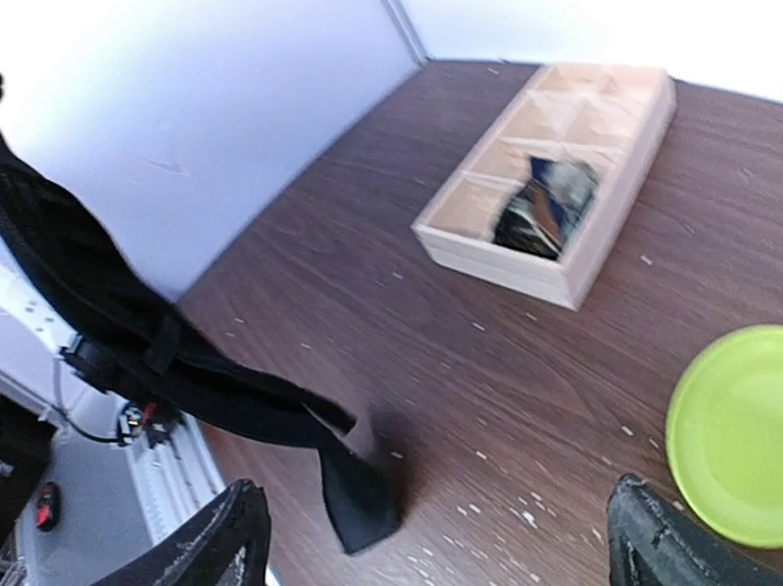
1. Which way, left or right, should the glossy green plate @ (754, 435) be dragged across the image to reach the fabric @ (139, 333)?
left
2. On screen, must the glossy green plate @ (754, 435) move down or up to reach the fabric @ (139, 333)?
up
